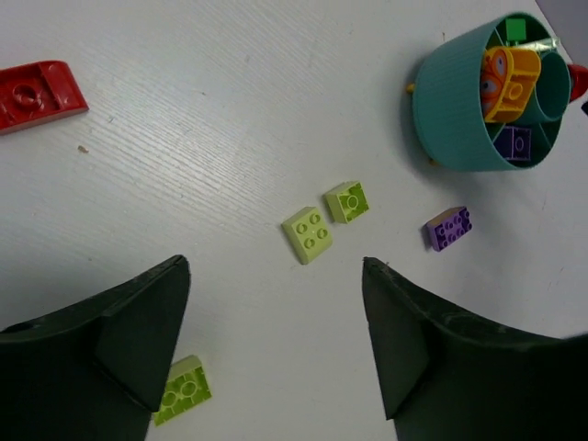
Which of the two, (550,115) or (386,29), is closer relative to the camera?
(550,115)

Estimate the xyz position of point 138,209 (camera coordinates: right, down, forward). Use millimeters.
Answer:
(-114, -12, 276)

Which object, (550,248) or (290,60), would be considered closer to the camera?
(290,60)

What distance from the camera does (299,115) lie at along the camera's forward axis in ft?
1.110

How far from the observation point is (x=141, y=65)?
27.0cm

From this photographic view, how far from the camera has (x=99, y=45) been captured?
257 mm

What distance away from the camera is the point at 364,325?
393 millimetres

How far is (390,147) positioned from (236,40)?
0.634 feet

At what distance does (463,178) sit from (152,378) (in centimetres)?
45.0

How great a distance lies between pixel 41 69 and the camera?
8.79 inches

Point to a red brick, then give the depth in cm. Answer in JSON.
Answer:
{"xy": [37, 92], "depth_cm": 22.5}

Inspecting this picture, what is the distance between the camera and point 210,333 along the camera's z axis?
0.310 m

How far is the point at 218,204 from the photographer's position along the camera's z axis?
1.004ft

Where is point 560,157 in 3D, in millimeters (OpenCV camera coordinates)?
(438, -106, 570)

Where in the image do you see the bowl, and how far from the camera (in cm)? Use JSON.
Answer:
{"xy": [459, 101], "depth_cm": 33.0}

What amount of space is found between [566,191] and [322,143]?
1.589 ft

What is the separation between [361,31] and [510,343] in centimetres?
37.7

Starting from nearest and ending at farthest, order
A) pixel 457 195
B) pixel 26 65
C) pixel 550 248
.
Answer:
pixel 26 65
pixel 457 195
pixel 550 248

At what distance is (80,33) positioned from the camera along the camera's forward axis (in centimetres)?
25.1
